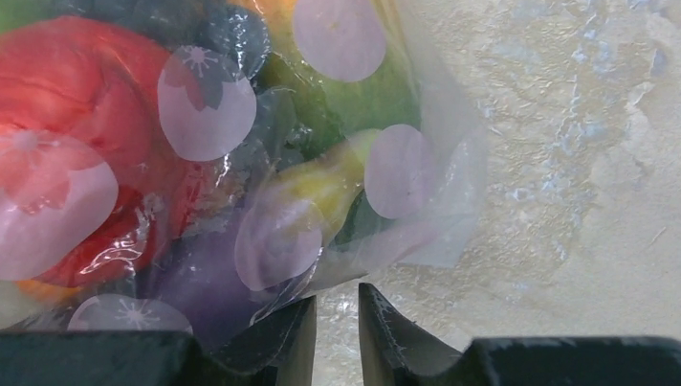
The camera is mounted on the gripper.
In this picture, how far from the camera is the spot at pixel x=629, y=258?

196 mm

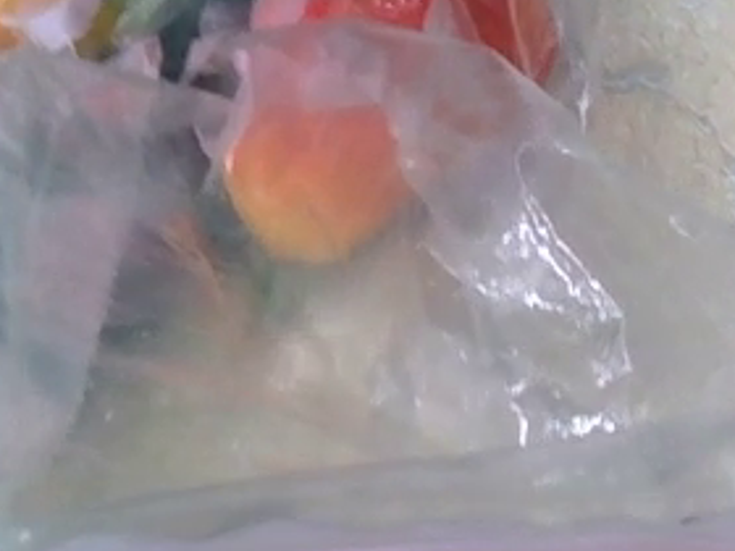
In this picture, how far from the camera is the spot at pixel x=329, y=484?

230 mm

